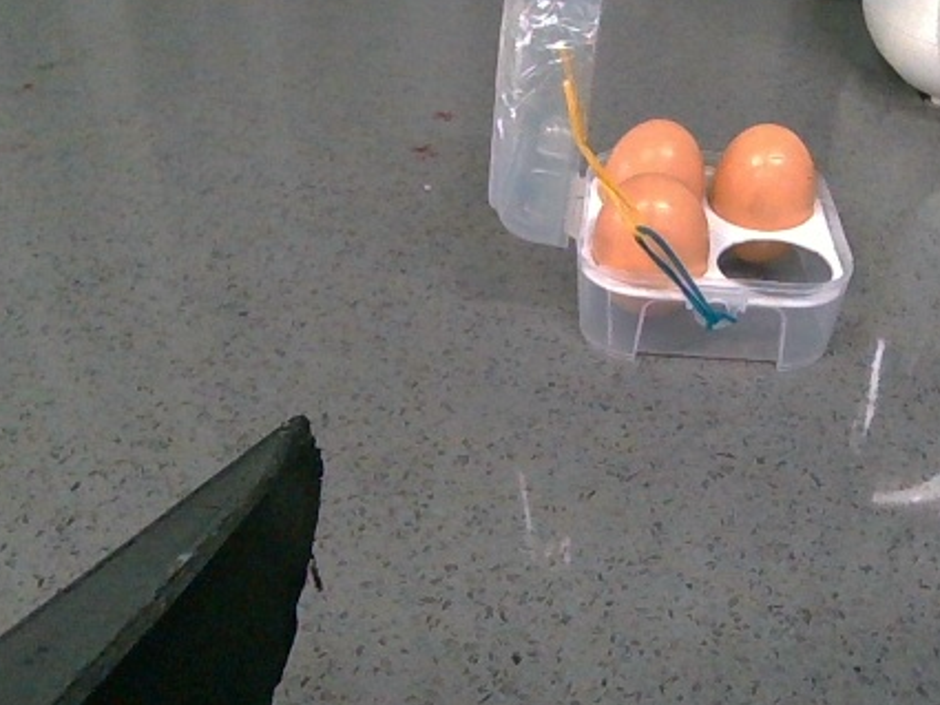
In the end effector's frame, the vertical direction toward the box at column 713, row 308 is down.
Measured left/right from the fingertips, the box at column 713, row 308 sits 3.0cm to the right.
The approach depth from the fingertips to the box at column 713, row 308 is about 17.8cm.
